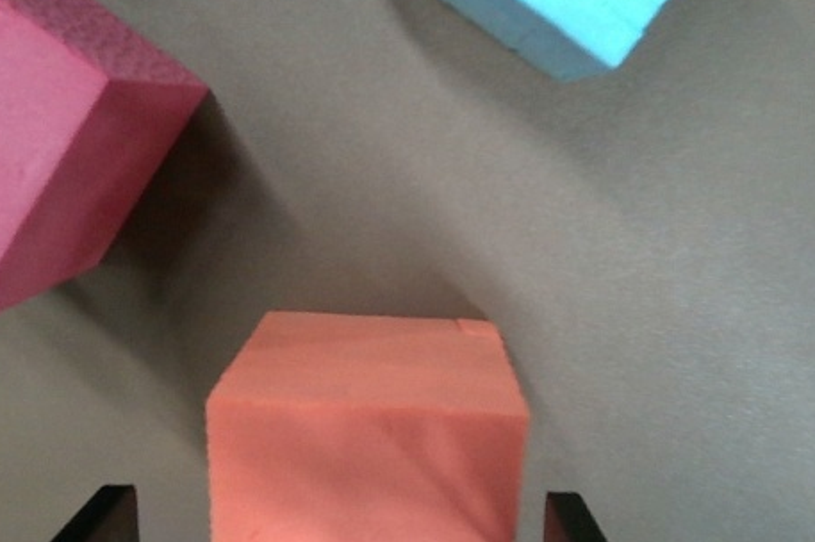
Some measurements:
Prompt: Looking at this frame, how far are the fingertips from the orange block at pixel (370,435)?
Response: 4.4 cm

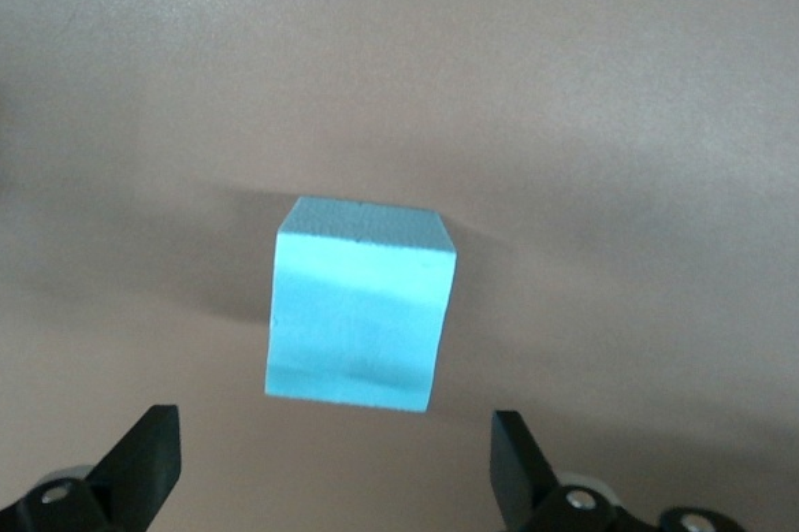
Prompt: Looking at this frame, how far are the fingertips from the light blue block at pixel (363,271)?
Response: 5.3 cm

